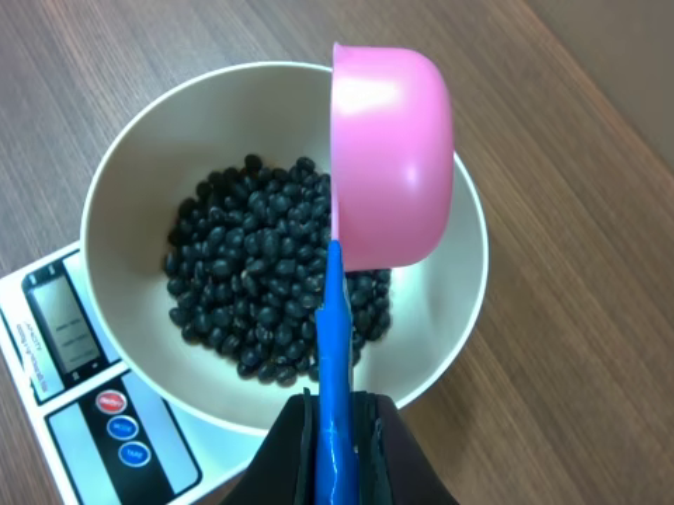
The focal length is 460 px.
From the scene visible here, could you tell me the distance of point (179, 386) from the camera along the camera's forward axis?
17.5cm

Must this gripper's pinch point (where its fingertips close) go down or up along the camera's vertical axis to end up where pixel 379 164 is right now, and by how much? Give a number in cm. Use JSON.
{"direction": "up", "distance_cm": 5.9}

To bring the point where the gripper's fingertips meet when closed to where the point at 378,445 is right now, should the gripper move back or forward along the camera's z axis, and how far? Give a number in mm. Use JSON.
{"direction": "back", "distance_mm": 24}

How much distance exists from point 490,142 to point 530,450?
0.722 feet

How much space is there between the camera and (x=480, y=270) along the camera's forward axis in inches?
7.72

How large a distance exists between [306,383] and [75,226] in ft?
0.574

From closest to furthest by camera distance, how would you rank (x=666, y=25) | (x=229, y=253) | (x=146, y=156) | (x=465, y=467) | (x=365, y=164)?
(x=365, y=164)
(x=146, y=156)
(x=229, y=253)
(x=465, y=467)
(x=666, y=25)

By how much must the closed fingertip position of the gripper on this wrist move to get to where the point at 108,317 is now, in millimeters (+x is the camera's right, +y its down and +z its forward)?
(-86, -10, 75)

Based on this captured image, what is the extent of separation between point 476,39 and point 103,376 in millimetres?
376

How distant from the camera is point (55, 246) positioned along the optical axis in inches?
10.77

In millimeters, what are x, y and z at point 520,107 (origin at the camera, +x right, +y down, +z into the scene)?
(150, -119, 367)

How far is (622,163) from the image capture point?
363mm

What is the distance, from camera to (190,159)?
9.15 inches

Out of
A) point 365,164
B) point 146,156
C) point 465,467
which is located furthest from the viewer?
point 465,467

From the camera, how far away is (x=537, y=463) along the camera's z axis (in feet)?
0.889

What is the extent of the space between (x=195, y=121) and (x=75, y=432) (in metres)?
0.165

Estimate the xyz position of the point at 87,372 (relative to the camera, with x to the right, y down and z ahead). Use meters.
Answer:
(-0.128, 0.062, 0.235)

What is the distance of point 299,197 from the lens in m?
0.255

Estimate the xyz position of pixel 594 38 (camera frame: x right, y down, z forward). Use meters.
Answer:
(0.217, -0.181, 0.377)

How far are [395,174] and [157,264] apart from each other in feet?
0.491

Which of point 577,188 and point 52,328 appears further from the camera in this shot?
point 577,188

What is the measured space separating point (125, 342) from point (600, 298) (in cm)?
30.3

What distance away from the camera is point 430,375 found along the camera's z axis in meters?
0.178

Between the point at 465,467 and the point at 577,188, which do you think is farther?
the point at 577,188

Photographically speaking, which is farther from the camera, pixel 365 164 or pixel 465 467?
pixel 465 467

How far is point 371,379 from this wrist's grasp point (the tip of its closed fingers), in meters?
0.122

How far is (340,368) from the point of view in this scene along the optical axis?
83mm
